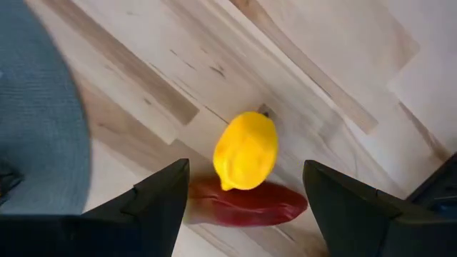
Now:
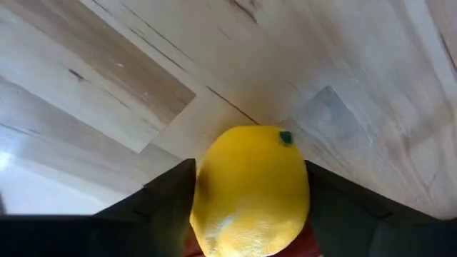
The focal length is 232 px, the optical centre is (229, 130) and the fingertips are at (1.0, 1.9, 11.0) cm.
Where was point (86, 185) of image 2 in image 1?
[138, 167]
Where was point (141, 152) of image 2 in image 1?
[170, 144]
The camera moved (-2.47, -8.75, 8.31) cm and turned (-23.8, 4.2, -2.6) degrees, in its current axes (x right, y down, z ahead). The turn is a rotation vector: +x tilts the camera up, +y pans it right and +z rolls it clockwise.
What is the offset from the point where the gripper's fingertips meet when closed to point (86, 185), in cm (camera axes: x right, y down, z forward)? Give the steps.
Match in image 1: (138, 167)
Lens distortion: small
Without the rotation = (138, 167) rotated by (23.8, -4.2, 2.6) degrees = (116, 64)
Shift in y = 64 - 185 = -121 px
Pixels from centre = 64 - 130 = -66 px
Depth = (focal length * move down - pixels from centre * move ahead) / shift = (232 * (-8.75) - (-66) * 8.31) / (-121) = (-2030 - (-548.46)) / (-121) = -1481.54 / (-121) = 12.2 cm
Right of the camera = (x - centre x) * depth / focal length = (86 - 229) * 12.2 / 232 = -7.5 cm
Down from the camera = (y - centre y) * depth / focal length = (185 - 130) * 12.2 / 232 = 2.9 cm
From the fingertips = (right, down, depth) - fingertips = (-7.5, 2.9, 12.2) - (1.0, 1.9, 11.0) = (-8.5, 1.0, 1.2) cm
Would closing now pinch that exact spot? no
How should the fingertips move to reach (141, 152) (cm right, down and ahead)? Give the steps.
Match in image 1: (170, 144)
Lens distortion: small
Without the rotation = (170, 144) rotated by (23.8, -4.2, 2.6) degrees = (148, 40)
Shift in y = 40 - 152 = -112 px
Pixels from centre = 40 - 130 = -90 px
Depth = (focal length * move down - pixels from centre * move ahead) / shift = (232 * (-8.75) - (-90) * 8.31) / (-112) = (-2030 - (-747.9)) / (-112) = -1282.1 / (-112) = 11.4 cm
Right of the camera = (x - centre x) * depth / focal length = (141 - 229) * 11.4 / 232 = -4.3 cm
Down from the camera = (y - centre y) * depth / focal length = (152 - 130) * 11.4 / 232 = 1.1 cm
From the fingertips = (right, down, depth) - fingertips = (-4.3, 1.1, 11.4) - (1.0, 1.9, 11.0) = (-5.3, -0.8, 0.4) cm
Would closing now pinch that exact spot? no
